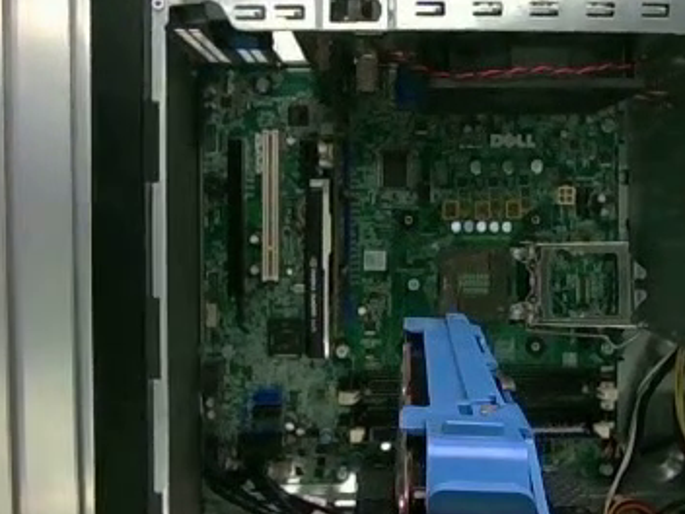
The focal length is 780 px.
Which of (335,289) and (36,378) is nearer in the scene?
(335,289)

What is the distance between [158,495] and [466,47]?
0.214 metres

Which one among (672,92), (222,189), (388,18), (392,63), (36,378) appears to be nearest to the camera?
(388,18)

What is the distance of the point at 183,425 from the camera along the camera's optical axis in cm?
37.1

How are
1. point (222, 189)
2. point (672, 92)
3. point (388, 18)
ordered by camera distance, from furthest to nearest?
1. point (222, 189)
2. point (672, 92)
3. point (388, 18)

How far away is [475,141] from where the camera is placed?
445mm

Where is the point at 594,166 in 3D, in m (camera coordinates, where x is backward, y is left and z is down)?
(-0.442, -0.148, -0.053)

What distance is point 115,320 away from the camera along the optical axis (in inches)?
11.94

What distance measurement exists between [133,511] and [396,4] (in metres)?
0.218

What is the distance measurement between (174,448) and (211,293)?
14.4 centimetres

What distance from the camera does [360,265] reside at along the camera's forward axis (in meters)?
0.455

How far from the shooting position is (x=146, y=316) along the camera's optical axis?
306mm

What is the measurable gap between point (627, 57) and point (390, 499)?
22.6 cm

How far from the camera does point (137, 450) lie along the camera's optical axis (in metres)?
0.306

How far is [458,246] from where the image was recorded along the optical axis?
1.475 feet

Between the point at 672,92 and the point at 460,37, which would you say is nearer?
the point at 460,37

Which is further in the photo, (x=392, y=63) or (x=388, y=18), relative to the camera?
(x=392, y=63)

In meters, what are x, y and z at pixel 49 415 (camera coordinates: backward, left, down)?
(-0.489, 0.176, 0.095)

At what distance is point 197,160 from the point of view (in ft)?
1.465

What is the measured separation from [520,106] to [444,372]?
214mm

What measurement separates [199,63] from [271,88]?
4.2 cm

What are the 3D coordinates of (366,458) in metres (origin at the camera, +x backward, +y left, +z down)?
(-0.461, -0.015, 0.118)

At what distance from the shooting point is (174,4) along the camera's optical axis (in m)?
0.300
